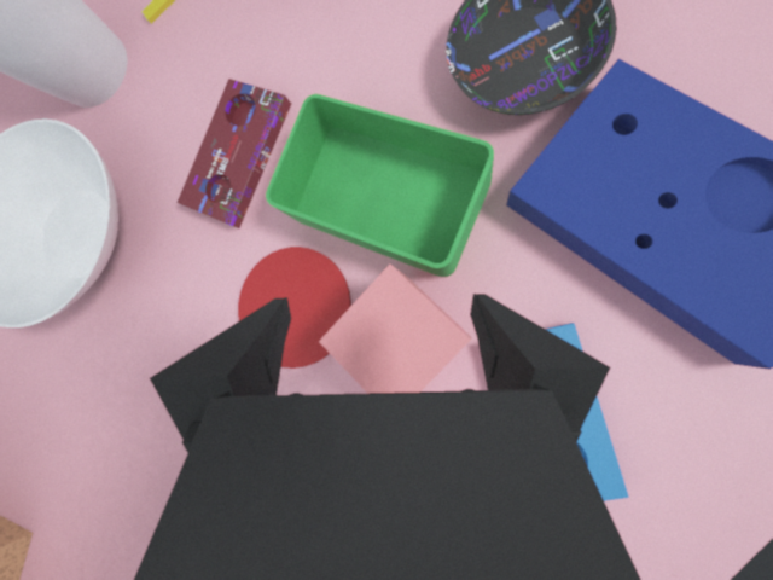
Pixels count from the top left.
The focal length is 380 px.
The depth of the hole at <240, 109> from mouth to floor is 1.0 centimeters.
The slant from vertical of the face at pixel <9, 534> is 0 deg.
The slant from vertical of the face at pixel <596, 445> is 90 deg.
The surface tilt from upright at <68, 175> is 52 deg.
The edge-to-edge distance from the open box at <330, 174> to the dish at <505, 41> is 2.8 centimeters.
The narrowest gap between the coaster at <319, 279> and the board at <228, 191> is 3.4 centimeters.
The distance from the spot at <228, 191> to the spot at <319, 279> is 10.6 centimeters.
